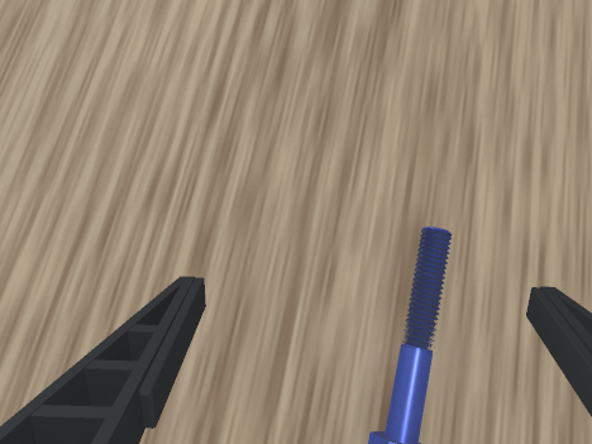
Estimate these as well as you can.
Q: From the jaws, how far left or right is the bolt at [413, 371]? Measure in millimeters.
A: 11 millimeters right.
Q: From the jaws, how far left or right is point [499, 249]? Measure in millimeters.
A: 38 millimeters right.
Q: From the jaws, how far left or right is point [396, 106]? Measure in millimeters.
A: 12 millimeters right.
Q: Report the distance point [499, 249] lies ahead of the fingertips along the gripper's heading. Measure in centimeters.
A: About 2.7 centimeters.
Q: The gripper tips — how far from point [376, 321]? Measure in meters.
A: About 0.024 meters.
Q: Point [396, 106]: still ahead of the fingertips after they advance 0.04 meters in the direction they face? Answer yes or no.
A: Yes.
